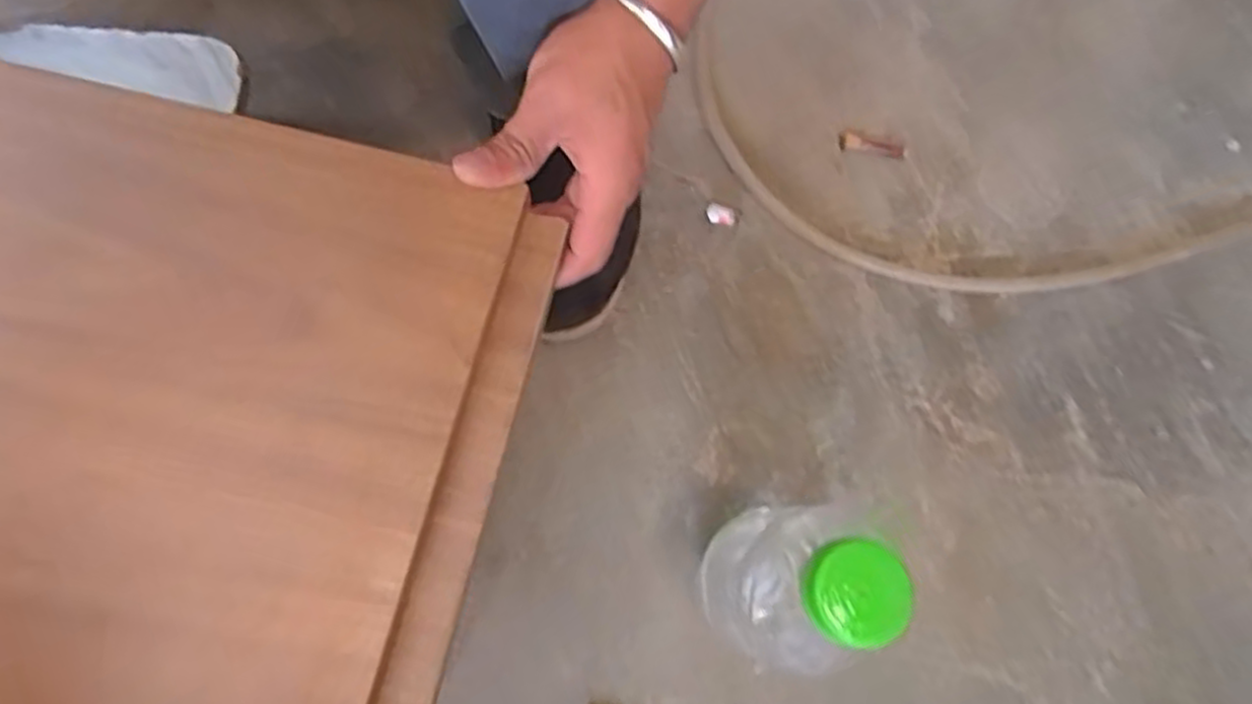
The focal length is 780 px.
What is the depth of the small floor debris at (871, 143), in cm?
59.7
